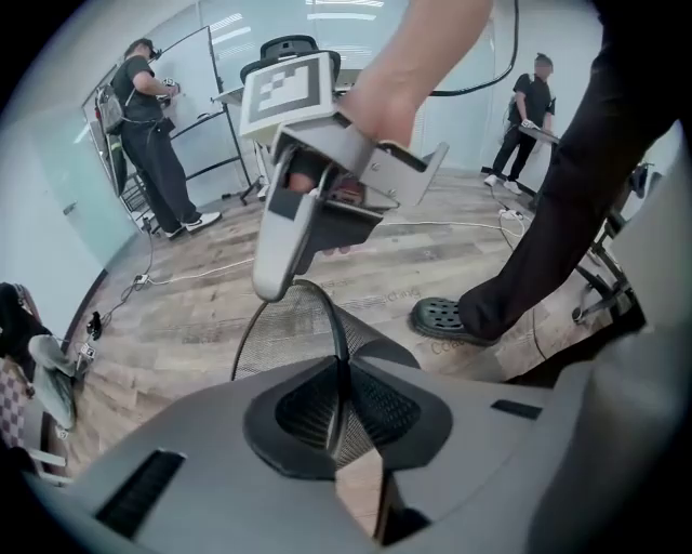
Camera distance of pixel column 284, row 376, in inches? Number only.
3.1

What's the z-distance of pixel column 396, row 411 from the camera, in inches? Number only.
2.5

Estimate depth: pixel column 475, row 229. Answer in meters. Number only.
0.743

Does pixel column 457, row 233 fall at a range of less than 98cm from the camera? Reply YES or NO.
YES

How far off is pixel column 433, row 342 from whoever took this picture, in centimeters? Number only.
41.1

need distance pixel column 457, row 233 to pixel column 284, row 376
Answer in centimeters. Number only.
95.1

